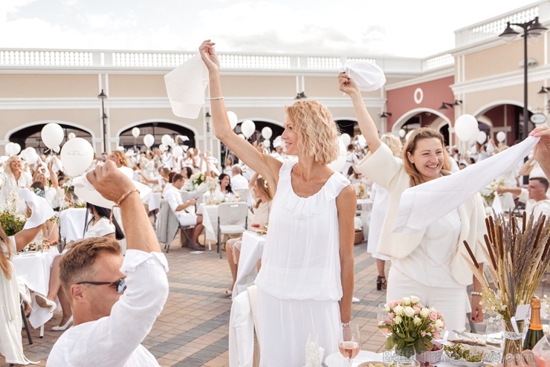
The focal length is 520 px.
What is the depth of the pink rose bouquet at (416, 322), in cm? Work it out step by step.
Opposite edges: (378, 326), (445, 326)
Physical size ~ 24.3 cm
Size in pixels = 445 - 378 = 67 px
Distance = focal length * physical size / size in pixels = 520 * 24.3 / 67 = 188.6 cm
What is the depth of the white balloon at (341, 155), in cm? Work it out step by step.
Opposite edges: (344, 143), (333, 171)
Physical size ~ 31.4 cm
Size in pixels = sqrt((344 - 333)**2 + (171 - 143)**2) = 30 px
Distance = focal length * physical size / size in pixels = 520 * 31.4 / 30 = 544.3 cm
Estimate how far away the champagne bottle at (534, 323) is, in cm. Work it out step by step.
Opposite edges: (540, 298), (531, 349)
Physical size ~ 17.7 cm
Size in pixels = sqrt((540 - 531)**2 + (349 - 298)**2) = 52 px
Distance = focal length * physical size / size in pixels = 520 * 17.7 / 52 = 177.0 cm
